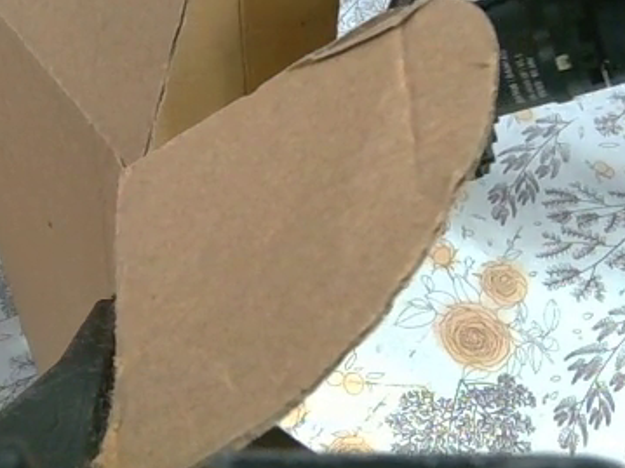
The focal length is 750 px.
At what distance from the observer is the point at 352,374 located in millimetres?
425

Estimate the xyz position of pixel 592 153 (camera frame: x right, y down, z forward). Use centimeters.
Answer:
(17.9, -5.3, 54.0)

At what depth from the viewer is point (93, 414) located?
82mm

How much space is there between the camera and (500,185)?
513 millimetres

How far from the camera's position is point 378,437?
0.409m

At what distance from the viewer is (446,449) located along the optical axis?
415 millimetres

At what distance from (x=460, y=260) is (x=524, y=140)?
11.1cm

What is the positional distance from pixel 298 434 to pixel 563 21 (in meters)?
0.234

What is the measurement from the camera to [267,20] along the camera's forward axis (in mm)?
441

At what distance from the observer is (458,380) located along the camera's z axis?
0.435 m

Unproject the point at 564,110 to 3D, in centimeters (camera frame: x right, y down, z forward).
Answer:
(16.8, -8.5, 55.7)

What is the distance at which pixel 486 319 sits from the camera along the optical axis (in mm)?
459

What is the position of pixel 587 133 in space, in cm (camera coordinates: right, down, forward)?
(18.0, -6.8, 54.9)

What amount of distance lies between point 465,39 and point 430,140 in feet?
0.041

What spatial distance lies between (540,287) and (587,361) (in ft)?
0.157

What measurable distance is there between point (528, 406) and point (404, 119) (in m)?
0.384

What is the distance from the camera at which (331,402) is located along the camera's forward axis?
41.5 centimetres
